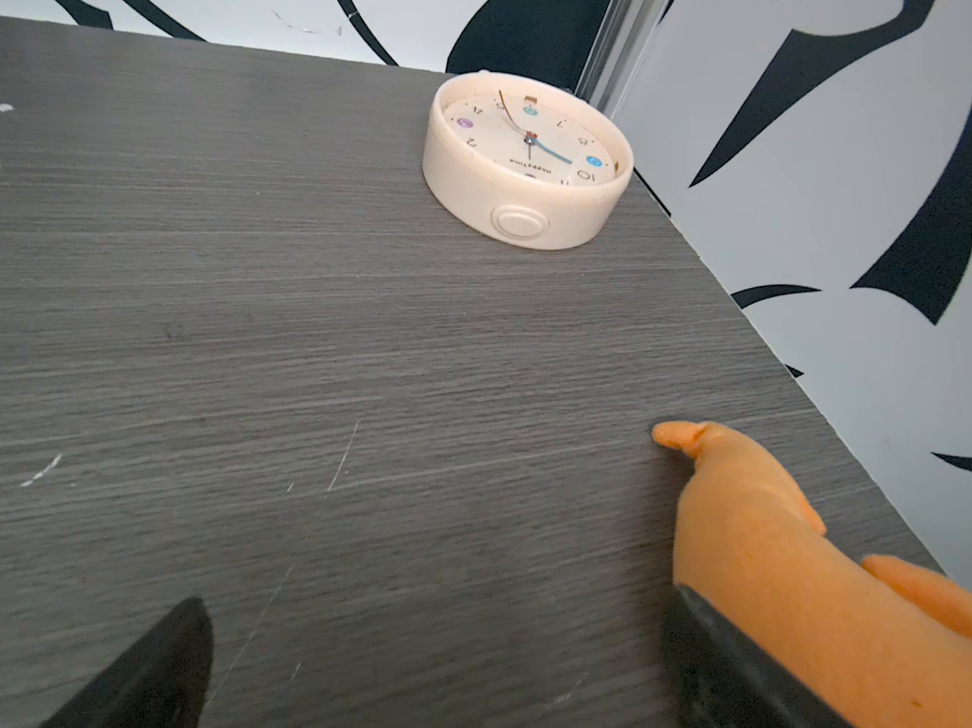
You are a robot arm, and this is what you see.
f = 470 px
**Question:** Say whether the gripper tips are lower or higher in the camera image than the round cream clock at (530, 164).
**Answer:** lower

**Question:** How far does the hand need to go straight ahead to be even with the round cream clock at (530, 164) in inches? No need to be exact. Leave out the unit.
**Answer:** 9

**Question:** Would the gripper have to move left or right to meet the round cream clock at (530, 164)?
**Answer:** right

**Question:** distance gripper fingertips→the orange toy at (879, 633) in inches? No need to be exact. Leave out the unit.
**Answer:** 4

